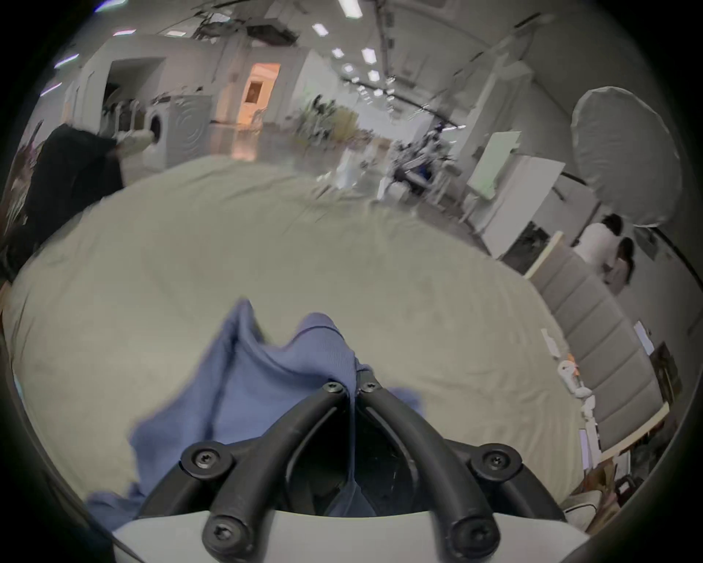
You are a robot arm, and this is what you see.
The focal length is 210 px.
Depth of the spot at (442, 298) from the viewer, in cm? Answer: 52.5 cm
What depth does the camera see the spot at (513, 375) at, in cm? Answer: 40.3 cm
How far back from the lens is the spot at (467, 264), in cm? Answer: 79.5 cm
